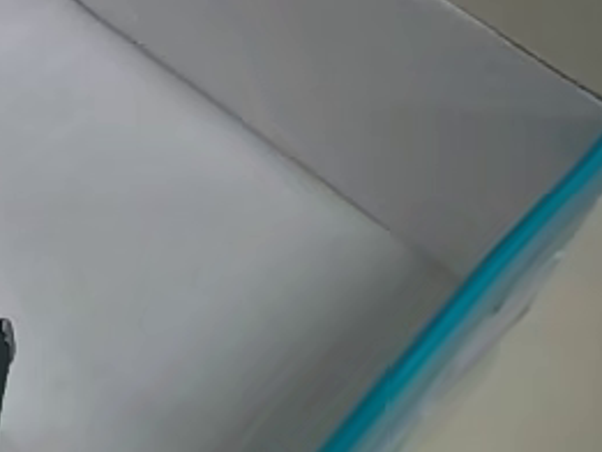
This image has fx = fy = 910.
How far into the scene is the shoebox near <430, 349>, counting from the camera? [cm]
15.5 cm
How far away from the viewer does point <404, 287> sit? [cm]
25.2 cm
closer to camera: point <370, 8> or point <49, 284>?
point <370, 8>
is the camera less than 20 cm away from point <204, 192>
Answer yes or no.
no
